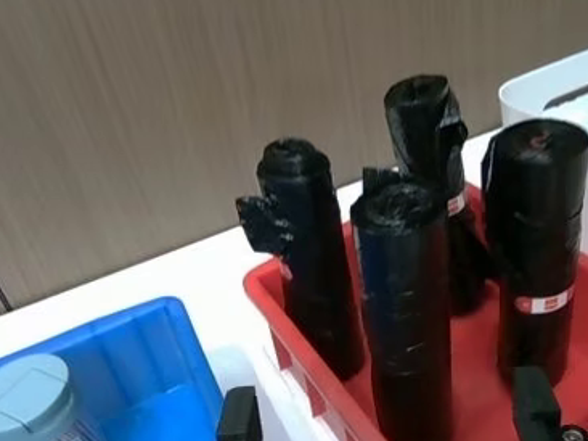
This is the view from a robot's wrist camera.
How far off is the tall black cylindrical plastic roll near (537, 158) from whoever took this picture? 0.302 meters
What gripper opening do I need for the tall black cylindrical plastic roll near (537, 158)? 0.046 meters
